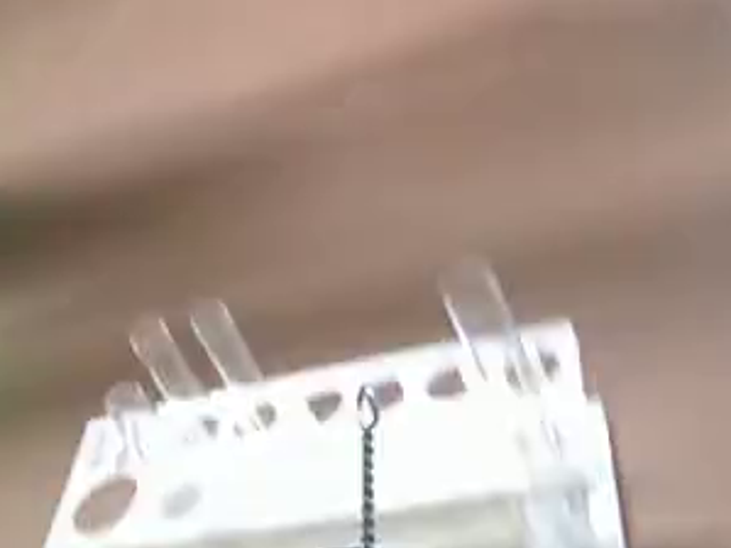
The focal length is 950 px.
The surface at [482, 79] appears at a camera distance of 725 mm.
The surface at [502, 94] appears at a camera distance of 702 mm.
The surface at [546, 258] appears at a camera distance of 554 mm.
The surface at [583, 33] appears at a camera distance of 727 mm.
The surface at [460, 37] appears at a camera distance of 787 mm.
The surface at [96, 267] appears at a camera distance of 722 mm.
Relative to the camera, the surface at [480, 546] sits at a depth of 419 mm.
